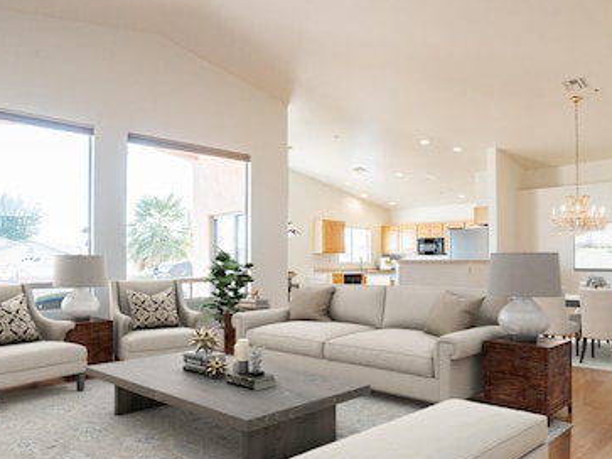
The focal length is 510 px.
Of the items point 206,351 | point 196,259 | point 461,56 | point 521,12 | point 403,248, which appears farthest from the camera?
point 403,248

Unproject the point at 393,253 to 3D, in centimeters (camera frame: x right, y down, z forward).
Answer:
(238, 67, 1346)

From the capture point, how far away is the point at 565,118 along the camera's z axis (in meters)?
6.63

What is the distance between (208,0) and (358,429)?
4.54 meters

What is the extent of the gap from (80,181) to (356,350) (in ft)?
12.9

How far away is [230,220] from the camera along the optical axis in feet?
24.4

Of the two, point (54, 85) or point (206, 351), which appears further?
point (54, 85)

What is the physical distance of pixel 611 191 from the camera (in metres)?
7.56

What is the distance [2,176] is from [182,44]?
2603 millimetres

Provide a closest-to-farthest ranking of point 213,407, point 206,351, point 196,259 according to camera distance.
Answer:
1. point 213,407
2. point 206,351
3. point 196,259

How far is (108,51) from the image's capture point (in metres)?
6.19

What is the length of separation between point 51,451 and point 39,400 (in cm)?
129

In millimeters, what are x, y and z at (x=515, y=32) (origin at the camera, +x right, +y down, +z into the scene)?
(2026, -1883, 4845)

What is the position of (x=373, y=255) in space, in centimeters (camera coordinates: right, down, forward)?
(184, 72, 1350)

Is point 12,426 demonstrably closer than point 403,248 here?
Yes

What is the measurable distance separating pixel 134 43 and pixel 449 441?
19.6 ft

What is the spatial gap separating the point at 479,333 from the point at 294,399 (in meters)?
1.56

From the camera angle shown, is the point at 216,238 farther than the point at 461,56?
Yes

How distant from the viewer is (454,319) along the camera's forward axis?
384 cm

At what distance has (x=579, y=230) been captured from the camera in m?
6.52

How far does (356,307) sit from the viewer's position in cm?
491

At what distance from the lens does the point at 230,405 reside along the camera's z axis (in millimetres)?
2702

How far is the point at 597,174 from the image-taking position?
8004 mm
